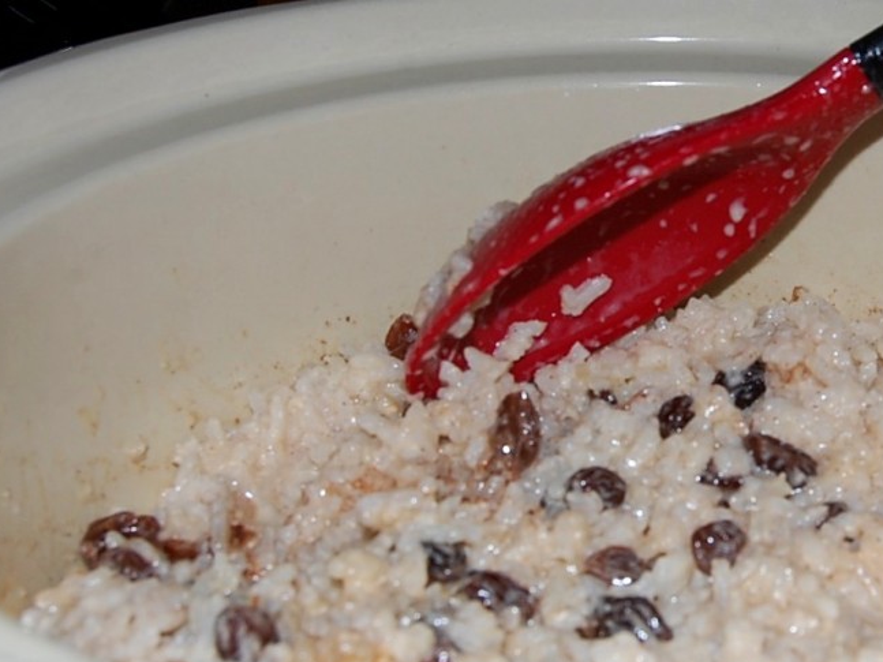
Let me know the depth of the dark raisin at (625, 620).

Approx. 14.9 inches.

Tell me the distance from the viewpoint to the spot at (107, 441).

Approx. 16.9 inches.

Tell me the distance between the camera and the spot at (198, 489).

Approx. 17.0 inches.

